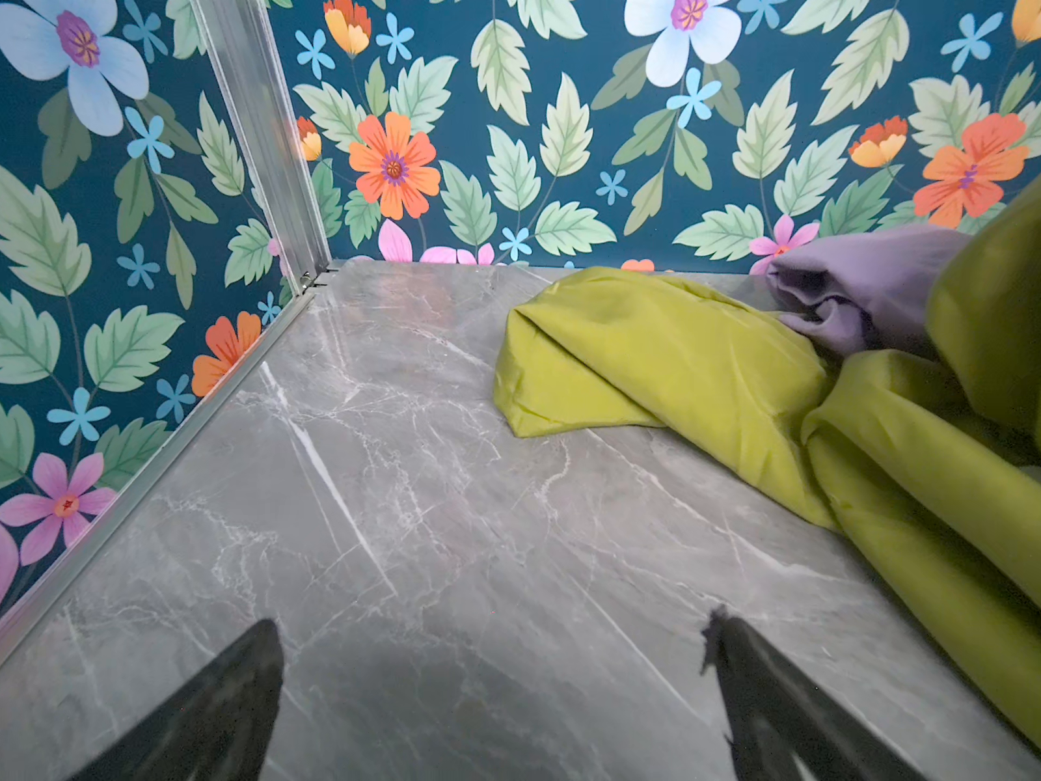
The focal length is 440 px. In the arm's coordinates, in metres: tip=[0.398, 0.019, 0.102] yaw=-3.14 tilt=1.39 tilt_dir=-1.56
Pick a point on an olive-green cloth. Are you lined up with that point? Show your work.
Olive-green cloth: pixel (889, 451)
Going straight down, the gripper lands at: (507, 776)
Gap right in the picture ~ 0.154 m
Gap up in the picture ~ 0.080 m
Picture right, in the arm's axes = (cos(yaw), sin(yaw)) = (cos(-3.14), sin(-3.14)) = (-1.000, -0.002)
Picture up, in the arm's axes = (-sin(yaw), cos(yaw)) = (0.002, -1.000)
Move = gap right * picture right + gap up * picture up = 0.154 * (-1.000, -0.002) + 0.080 * (0.002, -1.000) = (-0.154, -0.080) m
New position = tip + move = (0.398, 0.019) + (-0.154, -0.080) = (0.244, -0.061) m
Length of the move = sqrt((-0.154)**2 + (-0.080)**2) = 0.174 m
Lined up (within 0.02 m)? 0.174 >= 0.02, so no
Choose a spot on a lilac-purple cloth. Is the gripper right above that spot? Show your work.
Lilac-purple cloth: pixel (850, 286)
Going straight down, the gripper lands at: (507, 776)
Gap right in the picture ~ 0.204 m
Gap up in the picture ~ 0.193 m
Picture right, in the arm's axes = (cos(yaw), sin(yaw)) = (cos(-3.14), sin(-3.14)) = (-1.000, -0.002)
Picture up, in the arm's axes = (-sin(yaw), cos(yaw)) = (0.002, -1.000)
Move = gap right * picture right + gap up * picture up = 0.204 * (-1.000, -0.002) + 0.193 * (0.002, -1.000) = (-0.204, -0.193) m
New position = tip + move = (0.398, 0.019) + (-0.204, -0.193) = (0.194, -0.174) m
Length of the move = sqrt((-0.204)**2 + (-0.193)**2) = 0.281 m
Lined up (within 0.02 m)? 0.281 >= 0.02, so no
